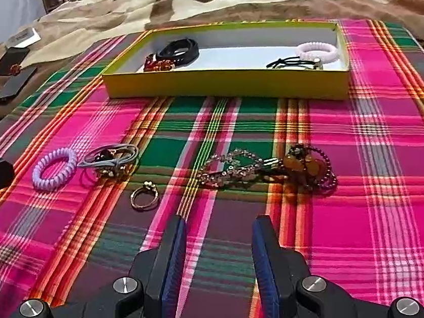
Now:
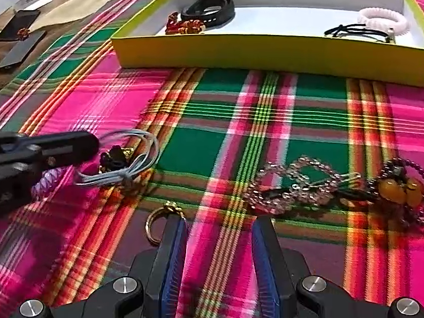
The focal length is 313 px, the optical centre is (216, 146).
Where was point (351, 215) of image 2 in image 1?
[271, 185]
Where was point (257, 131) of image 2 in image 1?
[209, 137]
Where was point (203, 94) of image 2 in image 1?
[171, 115]
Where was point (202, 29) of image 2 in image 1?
[172, 67]
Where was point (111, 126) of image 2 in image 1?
[103, 140]
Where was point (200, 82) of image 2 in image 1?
[170, 106]
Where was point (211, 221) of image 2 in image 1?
[175, 193]
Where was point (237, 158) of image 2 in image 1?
[194, 155]
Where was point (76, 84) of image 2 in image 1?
[74, 110]
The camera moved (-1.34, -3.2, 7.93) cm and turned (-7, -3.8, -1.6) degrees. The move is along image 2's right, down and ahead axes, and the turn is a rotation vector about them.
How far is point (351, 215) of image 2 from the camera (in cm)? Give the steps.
In image 1: (271, 185)
Lens distortion: too large to triangulate
Estimated depth ≈ 14.3 cm
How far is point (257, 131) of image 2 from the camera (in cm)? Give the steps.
In image 1: (209, 137)
Lens distortion: small
Without the rotation = (209, 137) rotated by (7, 3.8, 1.6) degrees = (231, 98)
Disparity in y = 98 - 131 = -33 px
Pixels from centre = 98 - 146 = -48 px
Depth = (focal length · move down - pixels from centre · move ahead) / disparity = (313 · (-3.2) - (-48) · 7.93) / (-33) = (-1001.6 - (-380.64)) / (-33) = -620.96 / (-33) = 18.8 cm
